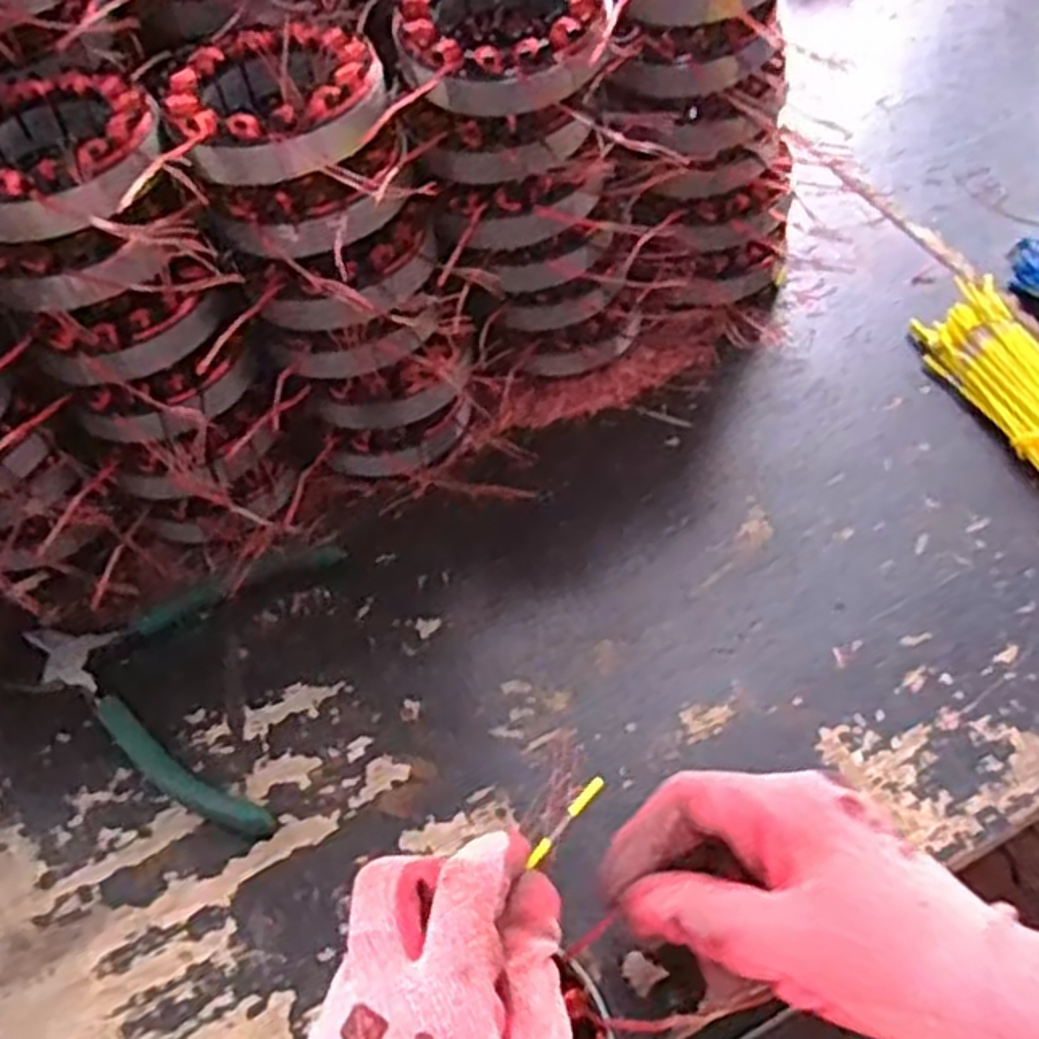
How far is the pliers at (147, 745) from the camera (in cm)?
44.1
